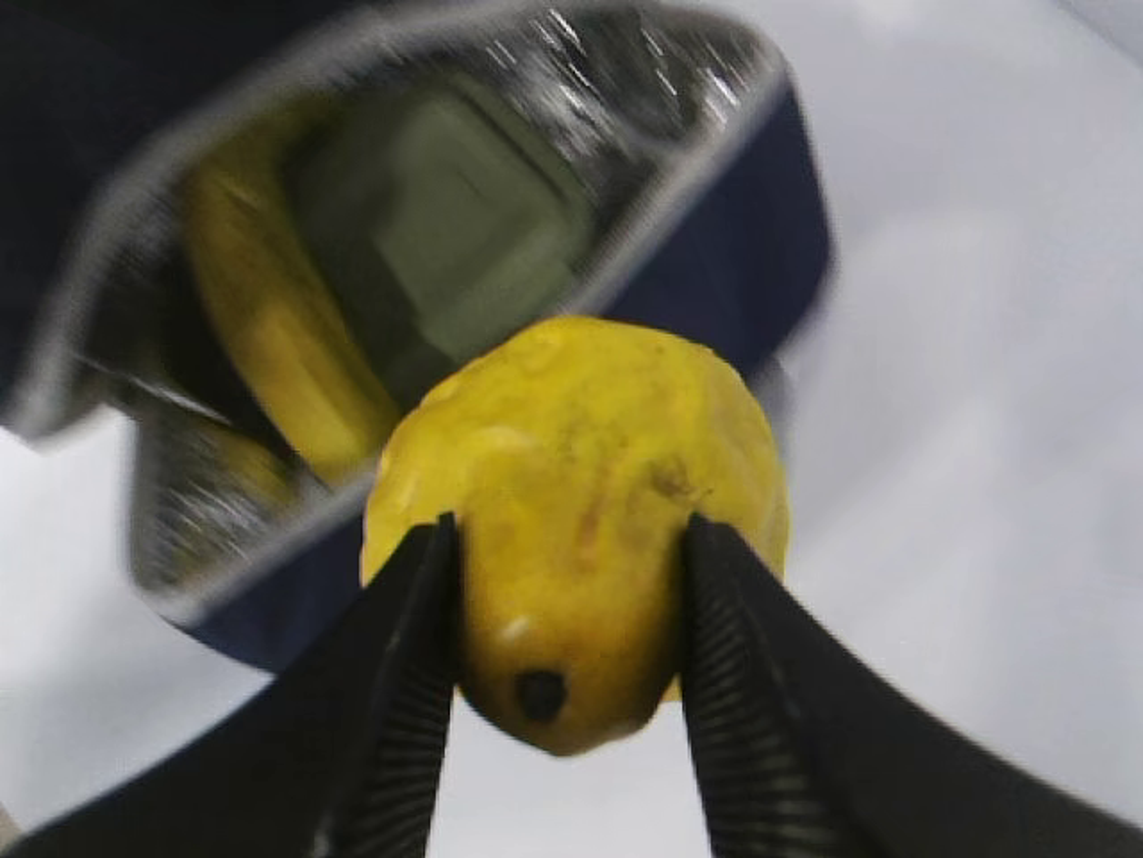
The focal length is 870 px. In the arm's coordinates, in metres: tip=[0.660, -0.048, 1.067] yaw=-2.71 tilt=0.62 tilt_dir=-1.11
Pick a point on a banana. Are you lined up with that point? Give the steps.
Banana: pixel (270, 320)
Spot straight below the gripper: (567, 580)
Error right in the picture ≈ -0.101 m
Error up in the picture ≈ 0.085 m
Picture right, in the arm's axes = (cos(yaw), sin(yaw)) = (cos(-2.71), sin(-2.71)) = (-0.908, -0.418)
Picture up, in the arm's axes = (-sin(yaw), cos(yaw)) = (0.418, -0.908)
Move = error right × picture right + error up × picture up = -0.101 × (-0.908, -0.418) + 0.085 × (0.418, -0.908) = (0.127, -0.035) m
Goal = tip + move = (0.660, -0.048) + (0.127, -0.035) = (0.787, -0.083) m
Distance to move = √(0.127² + (-0.035)²) = 0.132 m
Lined up (within 0.02 m)? 0.132 ≥ 0.02, so no
